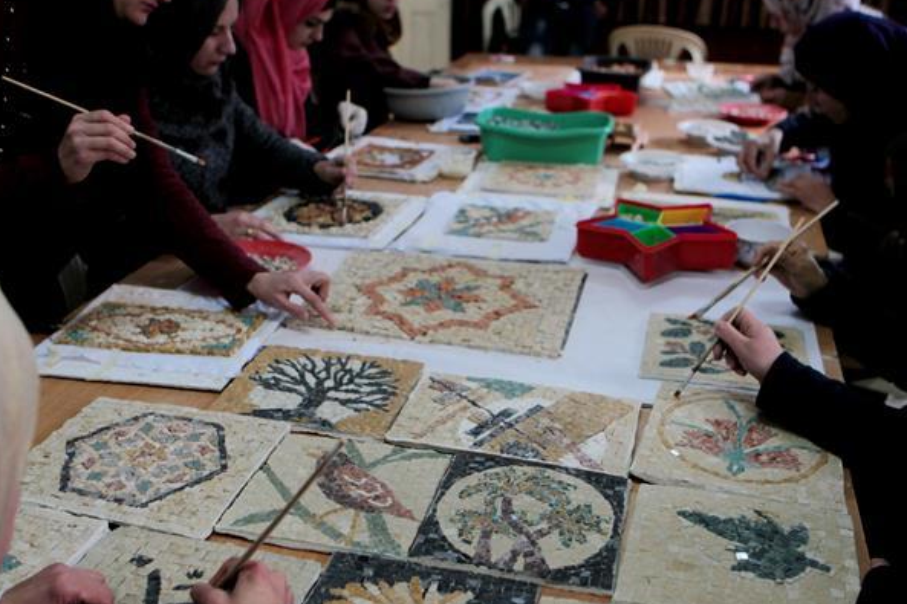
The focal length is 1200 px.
Prompt: How long is the red plastic tray at pixel (658, 239) in actual size, in m?
Response: 0.26 m.

Prompt: What size is the green plastic basket along its longest edge, in m?
Response: 0.26 m.

Prompt: How much distance lies between the red plastic tray at pixel (658, 239) and the mosaic tile panel at pixel (459, 302), point to point, in m?
Response: 0.35 m.

Prompt: What distance is the mosaic tile panel at pixel (459, 302) from the camera at, in m?
Response: 1.79 m.

